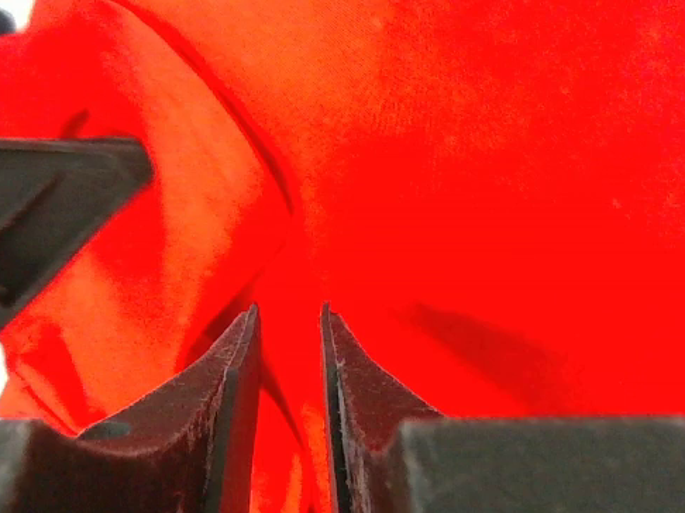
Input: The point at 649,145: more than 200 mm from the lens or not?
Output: no
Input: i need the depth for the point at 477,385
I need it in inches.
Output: 5.9
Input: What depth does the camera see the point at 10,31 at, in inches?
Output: 10.3
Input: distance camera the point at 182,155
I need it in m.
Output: 0.196
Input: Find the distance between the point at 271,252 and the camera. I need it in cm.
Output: 18.6
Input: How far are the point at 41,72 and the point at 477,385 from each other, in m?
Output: 0.217
